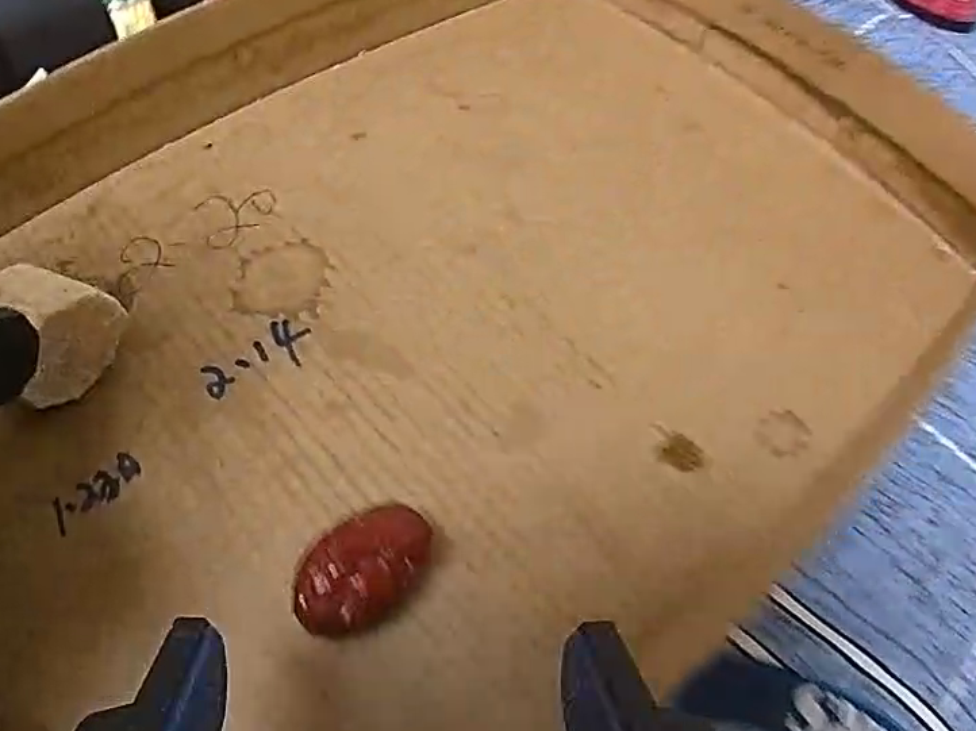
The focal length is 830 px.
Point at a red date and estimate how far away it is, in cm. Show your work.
Location: (360, 572)
Endpoints: (304, 626), (418, 512)
Size in the image = sqrt((418 - 304)**2 + (626 - 512)**2) = 161 px
Real size ~ 3.0 cm
Depth = focal length * real size / size in the image = 830 * 3.0 / 161 = 15.5 cm
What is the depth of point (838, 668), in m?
0.152
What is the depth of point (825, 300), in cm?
20.2
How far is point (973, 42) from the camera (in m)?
0.294
